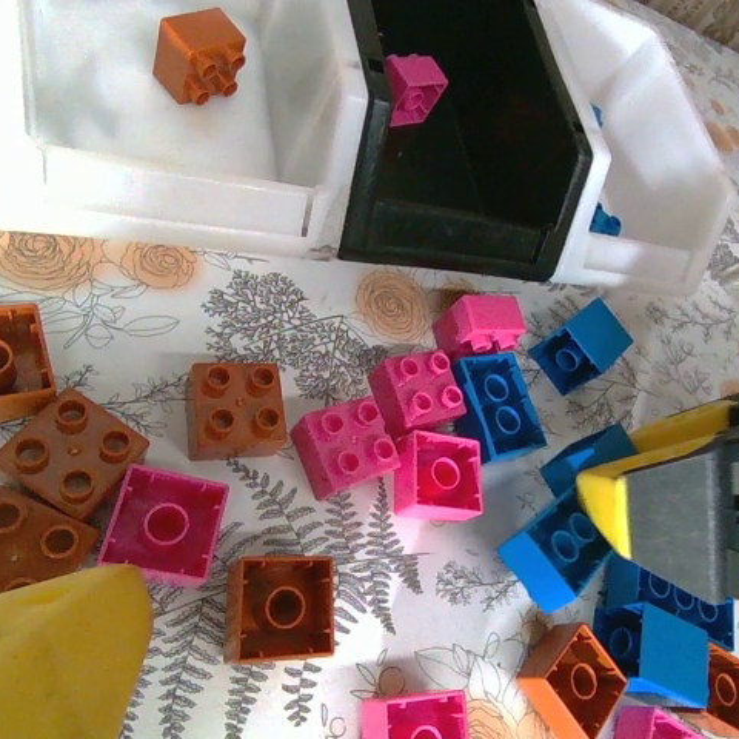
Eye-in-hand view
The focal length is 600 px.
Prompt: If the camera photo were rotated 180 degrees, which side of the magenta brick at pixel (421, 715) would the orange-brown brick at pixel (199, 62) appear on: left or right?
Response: Right

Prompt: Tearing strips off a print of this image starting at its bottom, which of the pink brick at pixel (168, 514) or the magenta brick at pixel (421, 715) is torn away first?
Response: The magenta brick

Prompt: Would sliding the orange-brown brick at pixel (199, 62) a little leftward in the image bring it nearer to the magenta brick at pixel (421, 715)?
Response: No

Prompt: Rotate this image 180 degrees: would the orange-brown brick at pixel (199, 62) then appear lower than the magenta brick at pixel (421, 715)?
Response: Yes

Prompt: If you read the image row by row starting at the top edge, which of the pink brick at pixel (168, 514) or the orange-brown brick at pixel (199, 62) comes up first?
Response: The orange-brown brick

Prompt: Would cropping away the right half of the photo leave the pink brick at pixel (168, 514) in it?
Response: Yes

